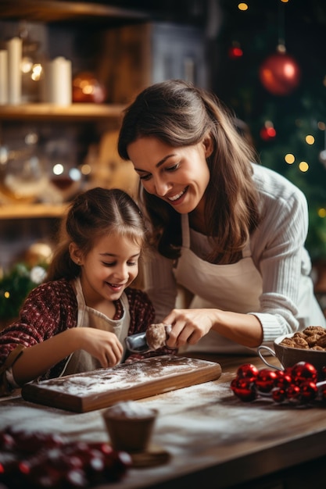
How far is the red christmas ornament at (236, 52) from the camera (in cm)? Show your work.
Edge pixels: (228, 52), (242, 52)
Real span ≈ 4.6 cm
Apparent span = 242 − 228 = 14 px
Focal length ≈ 1150 px
Distance = focal length × real span / apparent span = 1150 × 4.6 / 14 = 377.9 cm
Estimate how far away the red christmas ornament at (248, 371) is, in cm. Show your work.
Edge pixels: (236, 371), (258, 371)
Real span ≈ 3.8 cm
Apparent span = 258 − 236 = 22 px
Distance = focal length × real span / apparent span = 1150 × 3.8 / 22 = 198.6 cm
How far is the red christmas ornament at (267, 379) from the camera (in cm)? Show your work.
Edge pixels: (266, 368), (266, 393)
Real span ≈ 4.3 cm
Apparent span = 393 − 368 = 25 px
Distance = focal length × real span / apparent span = 1150 × 4.3 / 25 = 197.8 cm
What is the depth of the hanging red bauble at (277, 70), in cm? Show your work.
Edge pixels: (280, 51), (280, 95)
Real span ≈ 13.7 cm
Apparent span = 95 − 51 = 44 px
Distance = focal length × real span / apparent span = 1150 × 13.7 / 44 = 358.1 cm
